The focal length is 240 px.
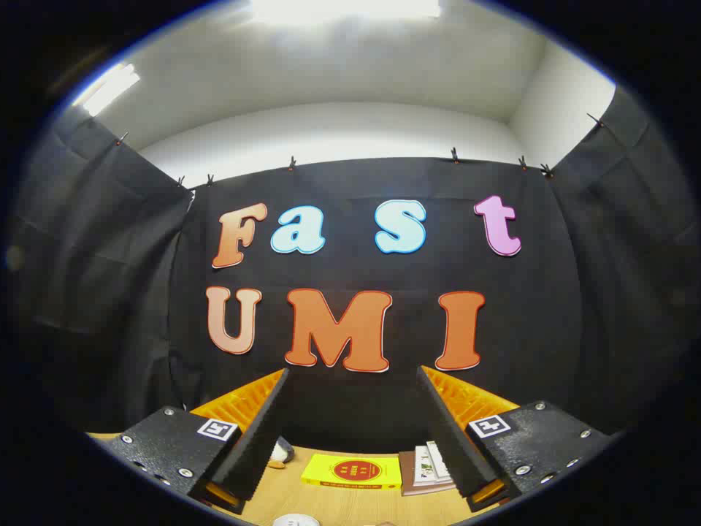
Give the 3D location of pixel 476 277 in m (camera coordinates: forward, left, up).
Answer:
(0.741, -0.431, -0.052)

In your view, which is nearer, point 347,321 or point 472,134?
point 347,321

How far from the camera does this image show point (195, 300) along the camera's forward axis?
91.6 cm

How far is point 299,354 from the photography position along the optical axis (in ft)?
2.422

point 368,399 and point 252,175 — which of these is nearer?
point 368,399

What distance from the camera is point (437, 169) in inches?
36.64

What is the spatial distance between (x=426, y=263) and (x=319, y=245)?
0.391m

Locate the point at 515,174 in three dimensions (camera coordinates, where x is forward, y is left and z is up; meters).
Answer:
(0.875, -0.788, 0.501)

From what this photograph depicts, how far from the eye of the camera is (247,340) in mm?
796

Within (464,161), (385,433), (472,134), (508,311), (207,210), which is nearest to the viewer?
(385,433)

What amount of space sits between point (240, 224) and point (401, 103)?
1839 millimetres

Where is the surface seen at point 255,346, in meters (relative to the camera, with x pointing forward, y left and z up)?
(0.781, 0.349, -0.348)

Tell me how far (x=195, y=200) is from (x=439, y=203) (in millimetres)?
1313

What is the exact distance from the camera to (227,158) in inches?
58.03

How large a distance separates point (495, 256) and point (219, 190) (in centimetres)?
138.4

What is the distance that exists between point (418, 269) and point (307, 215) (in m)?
0.494

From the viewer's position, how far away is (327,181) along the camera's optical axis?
3.258 feet

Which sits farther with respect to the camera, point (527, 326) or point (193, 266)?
point (193, 266)

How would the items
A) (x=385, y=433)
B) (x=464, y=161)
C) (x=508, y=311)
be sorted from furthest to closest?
(x=464, y=161)
(x=508, y=311)
(x=385, y=433)

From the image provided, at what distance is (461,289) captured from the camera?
0.734 meters

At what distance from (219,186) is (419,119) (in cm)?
157.0

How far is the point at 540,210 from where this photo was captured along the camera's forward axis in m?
0.792

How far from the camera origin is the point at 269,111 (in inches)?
67.15
